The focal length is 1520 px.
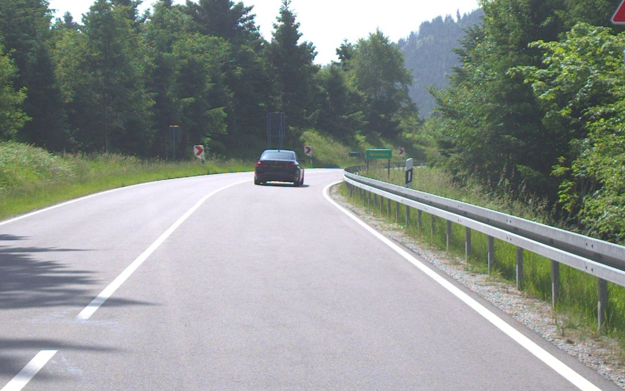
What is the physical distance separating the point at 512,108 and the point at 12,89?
24446 millimetres

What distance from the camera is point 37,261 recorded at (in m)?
19.1

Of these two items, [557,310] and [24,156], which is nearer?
[557,310]

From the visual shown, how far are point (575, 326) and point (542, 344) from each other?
109 centimetres

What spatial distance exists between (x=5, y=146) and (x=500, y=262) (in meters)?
31.1

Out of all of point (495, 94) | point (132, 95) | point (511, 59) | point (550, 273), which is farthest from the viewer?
point (132, 95)

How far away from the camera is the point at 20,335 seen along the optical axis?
1176 centimetres

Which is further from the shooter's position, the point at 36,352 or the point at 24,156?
the point at 24,156

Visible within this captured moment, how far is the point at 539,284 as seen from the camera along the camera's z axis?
16.1 metres

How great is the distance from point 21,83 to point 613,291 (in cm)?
5169

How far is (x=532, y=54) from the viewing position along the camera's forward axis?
46470mm

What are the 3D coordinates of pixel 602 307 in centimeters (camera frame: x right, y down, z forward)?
(257, 98, 1352)

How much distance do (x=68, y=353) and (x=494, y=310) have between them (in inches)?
182

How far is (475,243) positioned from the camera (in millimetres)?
21699

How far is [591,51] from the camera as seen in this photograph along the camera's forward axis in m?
38.2

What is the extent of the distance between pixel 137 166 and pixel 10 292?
148 ft

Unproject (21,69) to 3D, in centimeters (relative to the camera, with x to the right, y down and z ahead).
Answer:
(-1192, -514, 6182)

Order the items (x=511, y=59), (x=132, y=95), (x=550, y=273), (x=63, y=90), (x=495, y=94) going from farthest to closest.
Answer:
(x=132, y=95)
(x=63, y=90)
(x=495, y=94)
(x=511, y=59)
(x=550, y=273)

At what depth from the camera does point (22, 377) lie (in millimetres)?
9502

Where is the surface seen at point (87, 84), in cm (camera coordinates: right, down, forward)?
(-1161, -567, 7793)

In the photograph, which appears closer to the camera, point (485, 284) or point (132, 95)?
point (485, 284)

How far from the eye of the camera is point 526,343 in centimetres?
1166

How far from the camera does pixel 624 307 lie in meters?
12.8
